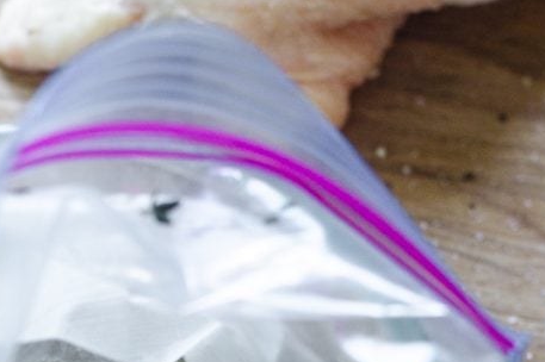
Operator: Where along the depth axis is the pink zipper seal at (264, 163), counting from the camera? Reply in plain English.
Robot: The pink zipper seal at (264, 163) is at a depth of 42.5 cm.
